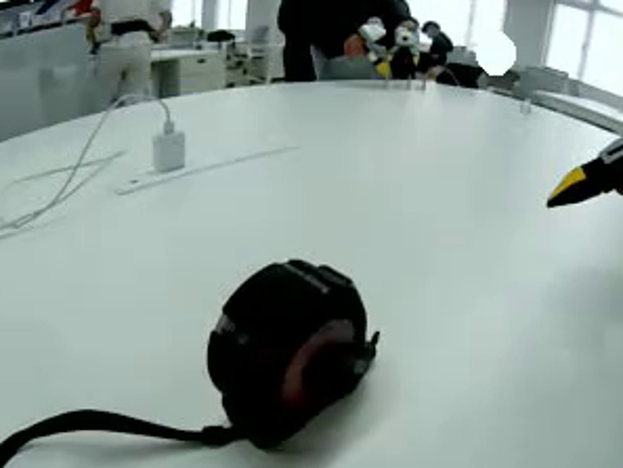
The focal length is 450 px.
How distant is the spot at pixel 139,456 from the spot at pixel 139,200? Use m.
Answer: About 0.360 m.
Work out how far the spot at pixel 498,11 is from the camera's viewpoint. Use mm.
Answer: That's 5067 mm.
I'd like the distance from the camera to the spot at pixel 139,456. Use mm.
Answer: Roughly 203 mm.
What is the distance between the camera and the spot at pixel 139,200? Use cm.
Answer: 50.7 cm.
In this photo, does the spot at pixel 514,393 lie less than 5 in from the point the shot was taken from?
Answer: no
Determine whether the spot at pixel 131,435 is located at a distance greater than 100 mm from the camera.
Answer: yes
